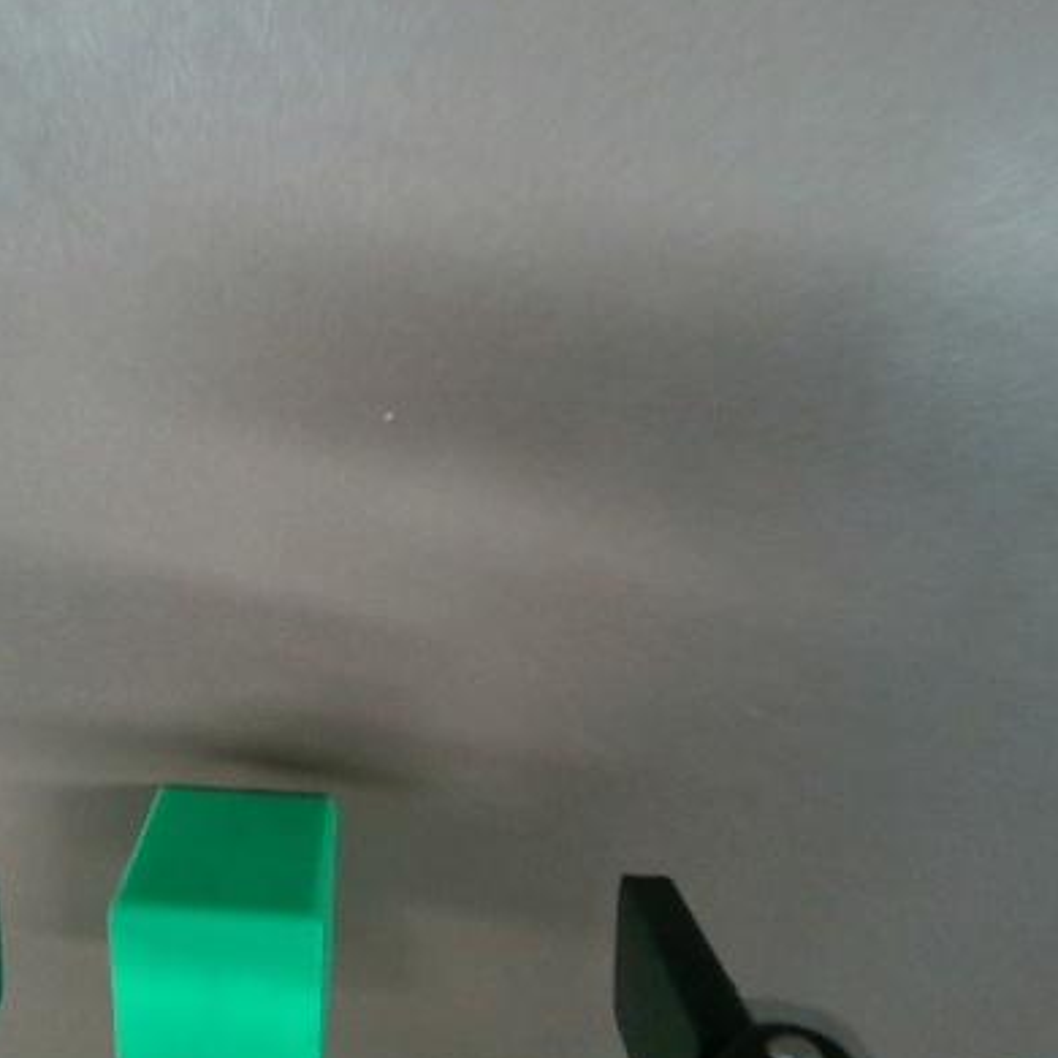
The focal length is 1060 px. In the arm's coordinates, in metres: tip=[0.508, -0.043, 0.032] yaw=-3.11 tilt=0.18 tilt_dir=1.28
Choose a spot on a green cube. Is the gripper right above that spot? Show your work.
Green cube: pixel (221, 972)
Going straight down, the gripper lands at: (309, 938)
Offset right in the picture ≈ -0.014 m
Offset up in the picture ≈ -0.007 m
Picture right, in the arm's axes = (cos(yaw), sin(yaw)) = (cos(-3.11), sin(-3.11)) = (-1.000, -0.032)
Picture up, in the arm's axes = (-sin(yaw), cos(yaw)) = (0.032, -1.000)
Move = offset right · picture right + offset up · picture up = -0.014 · (-1.000, -0.032) + (-0.007) · (0.032, -1.000) = (0.014, 0.007) m
Target = tip + move = (0.508, -0.043) + (0.014, 0.007) = (0.522, -0.036) m
Length of the move = √(0.014² + 0.007²) = 0.016 m
Lined up (within 0.02 m)? 0.016 < 0.02, so yes
